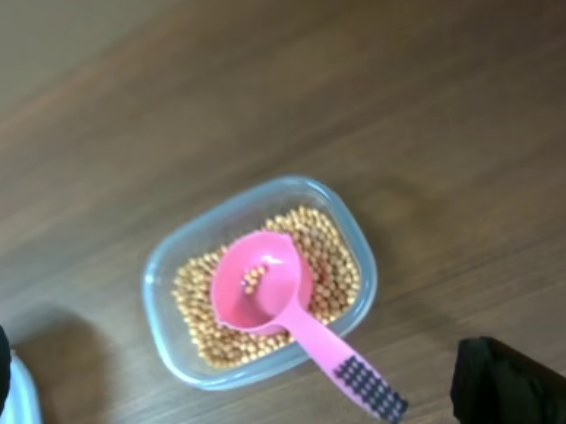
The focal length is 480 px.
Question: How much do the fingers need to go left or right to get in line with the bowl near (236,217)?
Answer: Left 0.4 centimeters

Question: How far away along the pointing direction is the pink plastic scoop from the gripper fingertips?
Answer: 21.7 centimeters

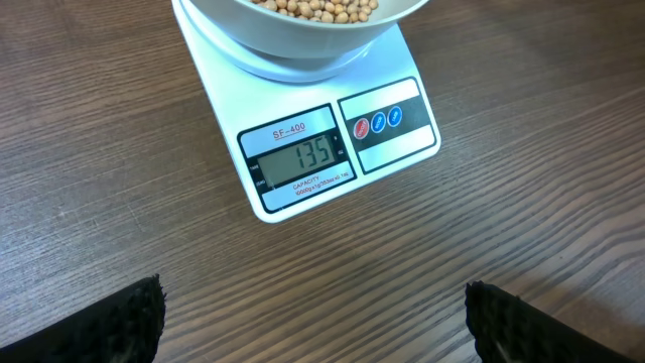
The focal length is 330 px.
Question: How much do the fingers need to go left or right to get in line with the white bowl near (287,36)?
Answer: Left 1.6 centimeters

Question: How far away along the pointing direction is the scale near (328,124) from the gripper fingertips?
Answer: 14.7 centimeters

